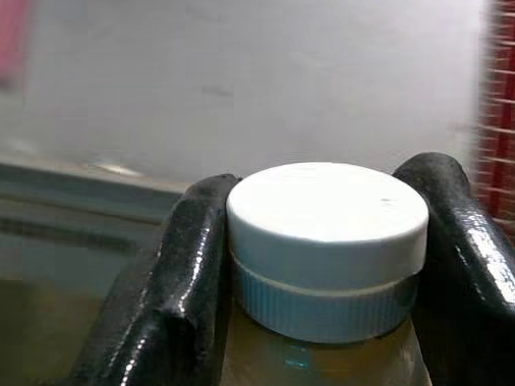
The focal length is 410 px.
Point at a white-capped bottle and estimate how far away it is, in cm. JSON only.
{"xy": [327, 236], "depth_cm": 6.1}
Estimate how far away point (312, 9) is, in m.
0.84
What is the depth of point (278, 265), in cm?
6.3
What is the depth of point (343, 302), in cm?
6.2
